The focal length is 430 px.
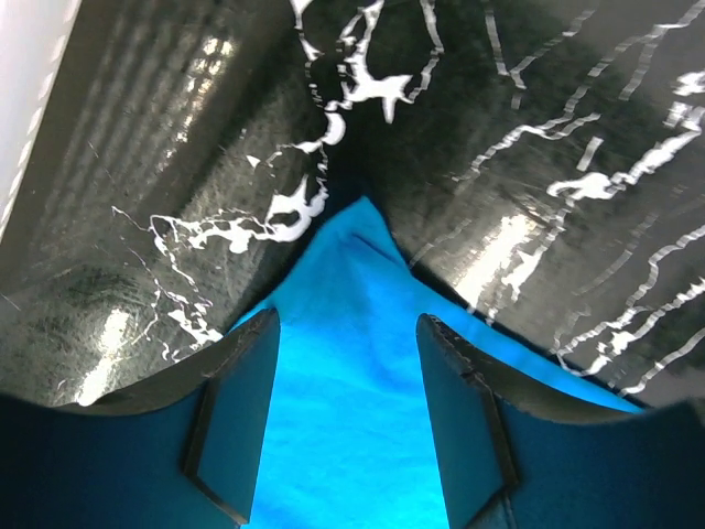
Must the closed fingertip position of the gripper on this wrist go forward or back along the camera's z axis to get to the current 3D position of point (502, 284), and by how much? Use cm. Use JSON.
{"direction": "forward", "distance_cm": 2.2}

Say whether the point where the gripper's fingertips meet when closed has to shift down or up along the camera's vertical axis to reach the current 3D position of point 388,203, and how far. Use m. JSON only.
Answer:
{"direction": "up", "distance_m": 0.042}

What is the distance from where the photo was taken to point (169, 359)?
0.616ft

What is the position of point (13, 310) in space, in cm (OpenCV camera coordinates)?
(-13.7, 1.7, 17.1)

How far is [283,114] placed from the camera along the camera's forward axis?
0.134 meters

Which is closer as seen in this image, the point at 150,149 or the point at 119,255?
the point at 150,149

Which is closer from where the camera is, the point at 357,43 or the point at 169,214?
the point at 357,43

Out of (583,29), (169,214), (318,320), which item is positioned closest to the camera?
(583,29)

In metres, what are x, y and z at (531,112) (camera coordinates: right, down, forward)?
(0.057, -0.050, 0.136)

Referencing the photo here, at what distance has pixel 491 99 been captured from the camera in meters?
0.134

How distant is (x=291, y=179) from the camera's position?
0.146m

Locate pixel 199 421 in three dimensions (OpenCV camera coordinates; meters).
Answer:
(-0.027, 0.027, 0.074)

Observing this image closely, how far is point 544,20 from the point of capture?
0.122 metres

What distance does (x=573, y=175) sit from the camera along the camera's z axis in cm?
14.8

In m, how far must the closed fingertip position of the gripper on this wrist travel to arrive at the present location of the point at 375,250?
0.029

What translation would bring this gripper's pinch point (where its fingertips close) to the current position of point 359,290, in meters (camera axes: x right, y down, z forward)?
(0.004, -0.011, 0.018)

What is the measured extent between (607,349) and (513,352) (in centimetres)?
4.5

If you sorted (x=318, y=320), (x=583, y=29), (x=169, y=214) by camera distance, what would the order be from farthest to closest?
1. (x=318, y=320)
2. (x=169, y=214)
3. (x=583, y=29)

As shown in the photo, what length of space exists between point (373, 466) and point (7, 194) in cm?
20.4

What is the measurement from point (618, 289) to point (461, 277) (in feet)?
0.219

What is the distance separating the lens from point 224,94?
0.428 feet

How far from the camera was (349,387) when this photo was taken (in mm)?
197

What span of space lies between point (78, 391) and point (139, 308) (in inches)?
2.47

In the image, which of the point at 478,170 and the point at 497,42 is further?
the point at 478,170

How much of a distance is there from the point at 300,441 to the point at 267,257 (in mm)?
107

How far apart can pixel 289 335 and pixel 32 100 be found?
117 millimetres

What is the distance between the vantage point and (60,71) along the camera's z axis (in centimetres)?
12.6
